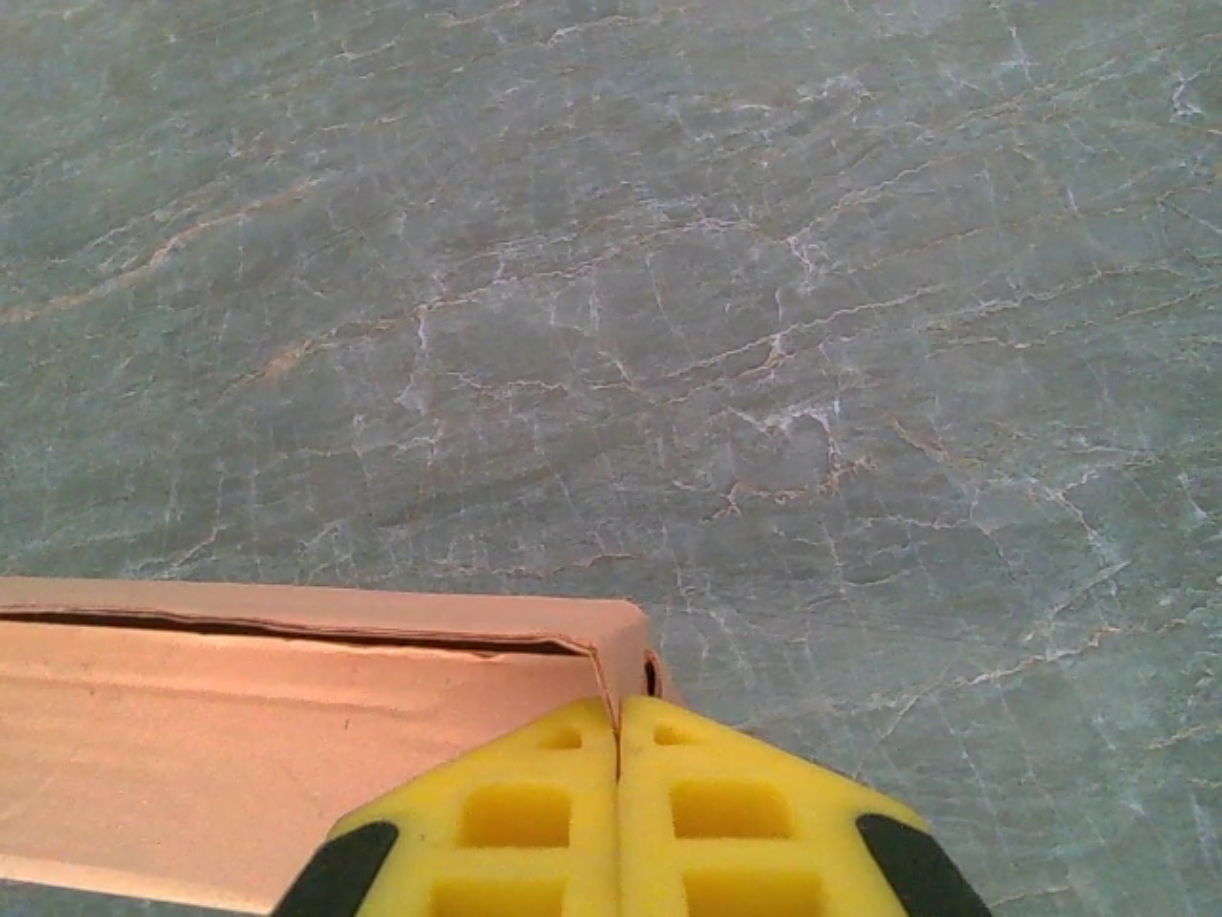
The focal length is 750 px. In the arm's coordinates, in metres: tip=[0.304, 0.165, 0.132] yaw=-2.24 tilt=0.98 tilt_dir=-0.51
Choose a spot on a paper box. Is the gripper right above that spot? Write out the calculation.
Paper box: at (193, 726)
Going straight down, the gripper lands at: (730, 801)
Gap right in the image ≈ -0.066 m
Gap up in the image ≈ 0.004 m
Image right, in the arm's axes = (cos(yaw), sin(yaw)) = (cos(-2.24), sin(-2.24)) = (-0.620, -0.784)
Image up, in the arm's axes = (-sin(yaw), cos(yaw)) = (0.784, -0.620)
Move = gap right × image right + gap up × image up = -0.066 × (-0.620, -0.784) + 0.004 × (0.784, -0.620) = (0.044, 0.049) m
New position = tip + move = (0.304, 0.165) + (0.044, 0.049) = (0.348, 0.214) m
Distance to move = √(0.044² + 0.049²) = 0.066 m
Lined up (within 0.02 m)? 0.066 ≥ 0.02, so no
